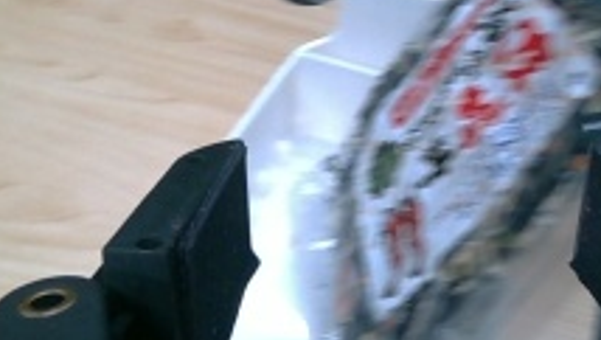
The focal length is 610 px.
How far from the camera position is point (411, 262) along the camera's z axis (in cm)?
21.6

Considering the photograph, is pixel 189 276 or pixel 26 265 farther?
pixel 26 265

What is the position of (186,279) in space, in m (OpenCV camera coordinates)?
(-0.013, 0.013, 0.073)

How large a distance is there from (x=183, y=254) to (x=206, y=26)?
0.40m

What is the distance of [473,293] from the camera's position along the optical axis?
0.616ft

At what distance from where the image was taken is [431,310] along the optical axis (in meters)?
0.20

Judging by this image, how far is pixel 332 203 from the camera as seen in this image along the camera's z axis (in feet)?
1.00

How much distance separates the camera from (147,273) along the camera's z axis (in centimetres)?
7.1

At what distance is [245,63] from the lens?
16.70 inches

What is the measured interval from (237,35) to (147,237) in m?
0.39

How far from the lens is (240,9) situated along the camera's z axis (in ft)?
1.52

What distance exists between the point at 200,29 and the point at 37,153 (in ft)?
0.47

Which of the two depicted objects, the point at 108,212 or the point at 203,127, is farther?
the point at 203,127

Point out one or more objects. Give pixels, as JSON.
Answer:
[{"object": "bag", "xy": [470, 150]}]

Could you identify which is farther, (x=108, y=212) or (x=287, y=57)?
(x=287, y=57)

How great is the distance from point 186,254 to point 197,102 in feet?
1.11

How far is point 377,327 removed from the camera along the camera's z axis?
0.23 m

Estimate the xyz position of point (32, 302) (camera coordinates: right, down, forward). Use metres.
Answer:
(-0.028, 0.014, 0.069)
